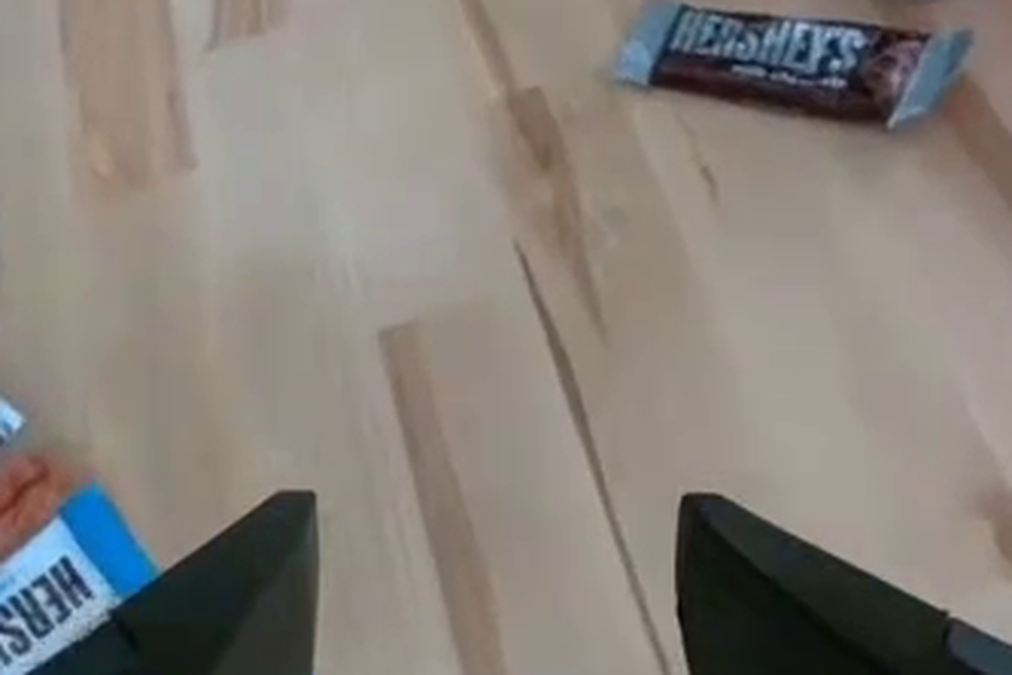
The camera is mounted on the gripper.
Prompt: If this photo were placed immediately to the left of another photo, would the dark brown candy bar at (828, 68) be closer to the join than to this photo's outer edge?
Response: yes

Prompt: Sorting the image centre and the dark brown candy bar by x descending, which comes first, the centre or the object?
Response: the object

